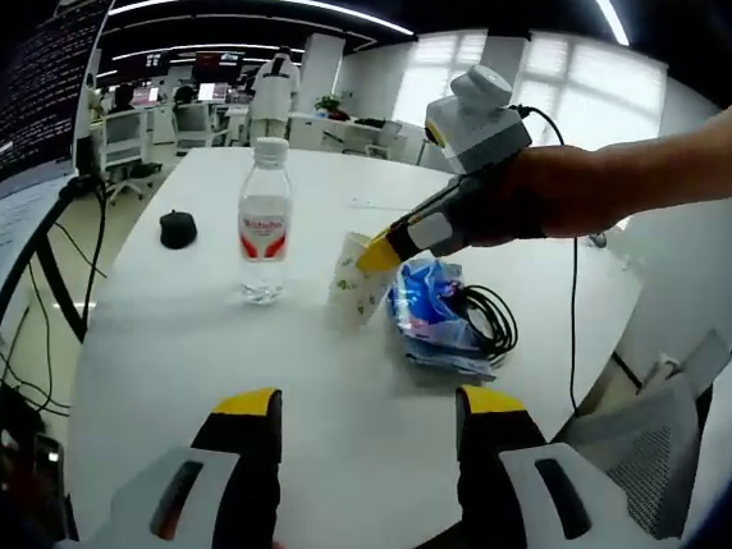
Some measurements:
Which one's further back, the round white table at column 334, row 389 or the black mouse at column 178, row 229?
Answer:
The black mouse
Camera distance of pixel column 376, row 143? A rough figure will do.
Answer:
Approximately 3398 mm
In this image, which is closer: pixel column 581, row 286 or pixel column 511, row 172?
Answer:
Pixel column 511, row 172
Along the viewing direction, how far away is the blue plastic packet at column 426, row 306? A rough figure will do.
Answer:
Approximately 320 mm
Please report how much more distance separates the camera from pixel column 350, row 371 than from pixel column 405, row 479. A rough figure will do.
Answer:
Approximately 80 mm
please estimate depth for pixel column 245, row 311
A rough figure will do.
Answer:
Approximately 280 mm
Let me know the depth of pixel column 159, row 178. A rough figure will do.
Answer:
Approximately 2269 mm
